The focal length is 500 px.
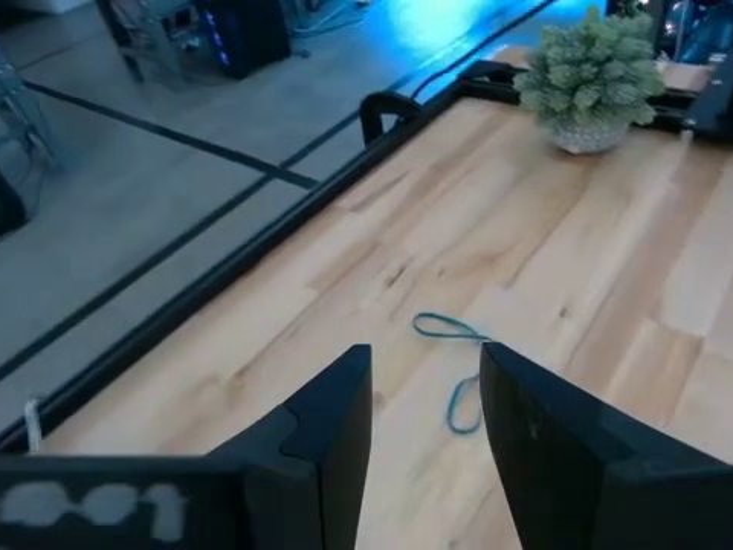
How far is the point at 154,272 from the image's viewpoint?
2051 mm

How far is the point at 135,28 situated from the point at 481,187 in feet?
12.992

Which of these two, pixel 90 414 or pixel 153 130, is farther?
pixel 153 130

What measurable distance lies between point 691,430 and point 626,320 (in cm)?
10.2

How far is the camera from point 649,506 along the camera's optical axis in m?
0.050

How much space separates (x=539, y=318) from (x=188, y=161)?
2.645m

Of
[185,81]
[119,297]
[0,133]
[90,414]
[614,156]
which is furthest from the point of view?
[185,81]

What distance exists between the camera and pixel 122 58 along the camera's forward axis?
13.770 ft

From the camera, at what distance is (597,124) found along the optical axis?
1.723ft

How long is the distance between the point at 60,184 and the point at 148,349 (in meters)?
2.814

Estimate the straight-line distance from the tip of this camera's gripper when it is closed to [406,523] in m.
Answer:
0.253

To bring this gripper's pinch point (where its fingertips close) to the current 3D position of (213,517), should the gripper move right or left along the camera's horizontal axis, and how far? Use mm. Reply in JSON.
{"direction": "left", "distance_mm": 26}

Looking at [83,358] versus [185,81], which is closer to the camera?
[83,358]

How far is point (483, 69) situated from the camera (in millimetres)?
755

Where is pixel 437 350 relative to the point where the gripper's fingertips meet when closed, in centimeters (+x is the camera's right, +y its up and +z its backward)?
(4.6, -4.4, -30.6)

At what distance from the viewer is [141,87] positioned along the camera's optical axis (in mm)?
3664

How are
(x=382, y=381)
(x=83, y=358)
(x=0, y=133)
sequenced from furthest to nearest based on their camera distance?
(x=0, y=133) → (x=83, y=358) → (x=382, y=381)

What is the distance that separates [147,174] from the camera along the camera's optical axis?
269.0 centimetres

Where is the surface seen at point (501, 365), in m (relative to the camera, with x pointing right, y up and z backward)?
(0.025, -0.017, -0.091)

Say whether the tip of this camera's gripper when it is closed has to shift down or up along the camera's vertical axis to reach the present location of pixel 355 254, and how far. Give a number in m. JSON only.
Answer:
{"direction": "up", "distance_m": 0.042}

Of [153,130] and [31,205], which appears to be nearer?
[31,205]

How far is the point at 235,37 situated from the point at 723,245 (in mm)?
3522

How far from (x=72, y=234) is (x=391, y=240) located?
2337 mm

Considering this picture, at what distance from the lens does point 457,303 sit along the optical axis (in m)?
0.448

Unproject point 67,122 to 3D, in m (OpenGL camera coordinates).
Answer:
(-2.018, 1.029, -3.409)

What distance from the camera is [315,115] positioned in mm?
2849

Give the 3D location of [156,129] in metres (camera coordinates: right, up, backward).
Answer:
(-1.298, 0.904, -3.112)
